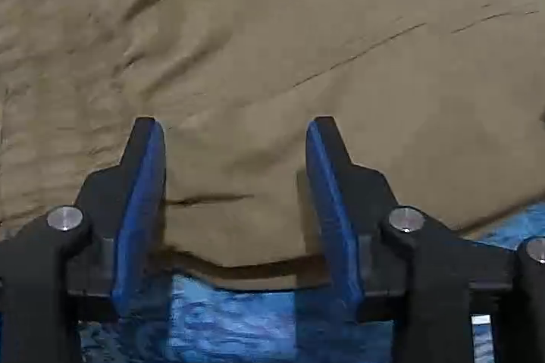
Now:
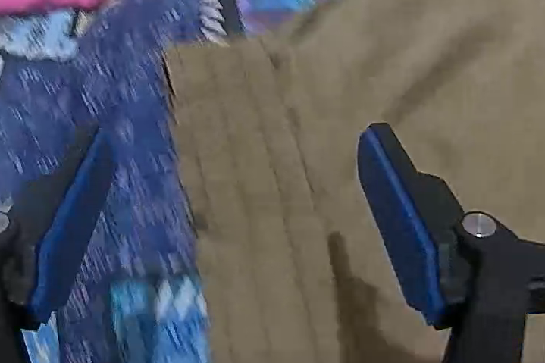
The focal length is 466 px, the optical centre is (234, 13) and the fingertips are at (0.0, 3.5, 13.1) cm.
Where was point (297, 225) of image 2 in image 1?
[85, 74]
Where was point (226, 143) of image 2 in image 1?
[18, 6]
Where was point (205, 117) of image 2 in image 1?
out of view
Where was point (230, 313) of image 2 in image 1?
[3, 161]
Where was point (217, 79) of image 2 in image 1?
out of view
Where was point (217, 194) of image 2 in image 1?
[5, 53]
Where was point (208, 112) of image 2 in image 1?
out of view
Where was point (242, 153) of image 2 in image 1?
[35, 13]
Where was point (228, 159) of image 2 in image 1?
[20, 20]
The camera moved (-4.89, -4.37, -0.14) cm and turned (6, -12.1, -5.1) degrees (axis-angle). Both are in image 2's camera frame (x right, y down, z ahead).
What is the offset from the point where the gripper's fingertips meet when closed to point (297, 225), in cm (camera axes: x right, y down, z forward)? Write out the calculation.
Match in image 1: (85, 74)
Lens distortion: too large to triangulate
Estimated depth ≈ 17.7 cm
Right of the camera ≈ 2.6 cm
Down from the camera ≈ 8.8 cm
From the fingertips = (right, down, depth) - fingertips = (2.6, 8.8, 17.7) - (0.0, 3.5, 13.1) = (2.6, 5.3, 4.6) cm
If I closed now, would that point be between the fingertips? no
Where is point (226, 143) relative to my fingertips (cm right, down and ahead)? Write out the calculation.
Match in image 1: (18, 6)
Lens distortion: too large to triangulate
Estimated depth ≈ 19.7 cm
Right of the camera = (x - centre x) × depth / focal length = (226 - 234) × 19.7 / 466 = -0.3 cm
Down from the camera = (y - centre y) × depth / focal length = (143 - 13) × 19.7 / 466 = 5.5 cm
From the fingertips = (right, down, depth) - fingertips = (-0.3, 5.5, 19.7) - (0.0, 3.5, 13.1) = (-0.3, 2.0, 6.6) cm
If I closed now, would that point be between the fingertips? no
